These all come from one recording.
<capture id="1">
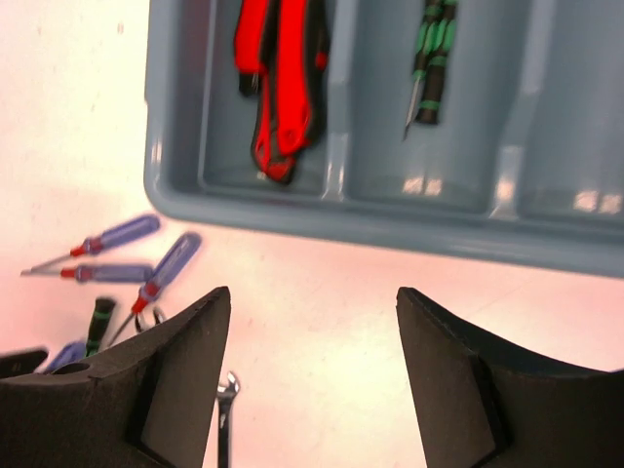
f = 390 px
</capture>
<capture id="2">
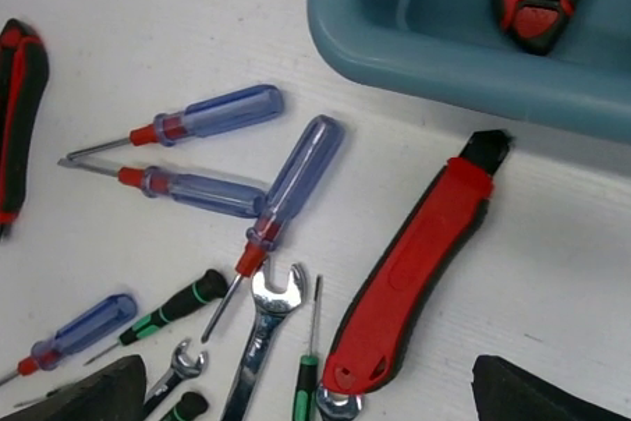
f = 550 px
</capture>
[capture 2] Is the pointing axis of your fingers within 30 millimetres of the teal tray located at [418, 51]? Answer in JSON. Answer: {"estimate": false}
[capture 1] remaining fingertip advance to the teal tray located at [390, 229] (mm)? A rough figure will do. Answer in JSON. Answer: {"estimate_mm": 83}
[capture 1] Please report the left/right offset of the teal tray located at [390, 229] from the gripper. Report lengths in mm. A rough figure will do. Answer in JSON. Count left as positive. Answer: {"left_mm": -49}
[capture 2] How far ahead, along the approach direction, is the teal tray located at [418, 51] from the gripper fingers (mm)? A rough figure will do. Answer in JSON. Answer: {"estimate_mm": 106}
